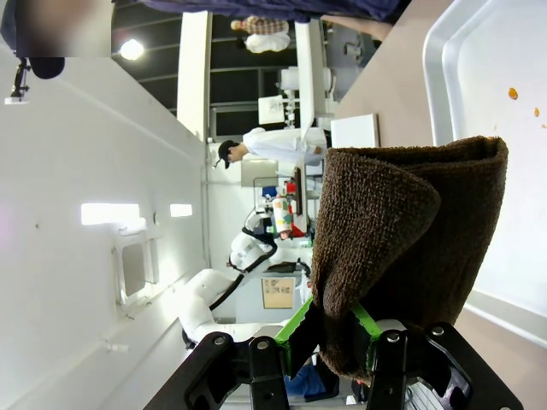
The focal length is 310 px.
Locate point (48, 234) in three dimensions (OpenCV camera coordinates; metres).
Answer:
(-1.433, 0.130, 1.676)

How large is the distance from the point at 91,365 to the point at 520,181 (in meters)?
2.626

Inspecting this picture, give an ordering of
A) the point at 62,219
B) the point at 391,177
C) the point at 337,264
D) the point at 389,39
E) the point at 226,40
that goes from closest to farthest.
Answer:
the point at 391,177 → the point at 337,264 → the point at 389,39 → the point at 62,219 → the point at 226,40

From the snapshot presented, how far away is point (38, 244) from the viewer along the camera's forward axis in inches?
61.79

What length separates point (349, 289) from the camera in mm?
108

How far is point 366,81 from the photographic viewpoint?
703 mm

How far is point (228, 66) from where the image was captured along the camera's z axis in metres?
5.059

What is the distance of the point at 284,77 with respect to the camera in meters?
4.524

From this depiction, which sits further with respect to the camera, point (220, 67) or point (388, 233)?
point (220, 67)

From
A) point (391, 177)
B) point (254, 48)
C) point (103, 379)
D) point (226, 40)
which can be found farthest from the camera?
point (226, 40)

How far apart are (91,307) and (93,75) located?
1.875 metres

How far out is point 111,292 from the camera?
2423 mm

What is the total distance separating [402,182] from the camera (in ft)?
0.292

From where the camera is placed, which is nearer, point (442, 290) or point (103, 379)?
point (442, 290)

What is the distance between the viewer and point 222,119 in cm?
530.0

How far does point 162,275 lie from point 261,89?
11.634 ft

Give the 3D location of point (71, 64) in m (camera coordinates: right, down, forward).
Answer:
(-1.463, -1.112, 1.798)

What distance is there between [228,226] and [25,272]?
4.229 m

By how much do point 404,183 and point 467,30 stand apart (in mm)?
342

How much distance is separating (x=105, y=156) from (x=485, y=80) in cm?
273.2

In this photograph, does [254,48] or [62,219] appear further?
[254,48]

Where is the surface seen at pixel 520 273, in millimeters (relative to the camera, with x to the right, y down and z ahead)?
(248, 58, 232)

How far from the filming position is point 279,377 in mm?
84
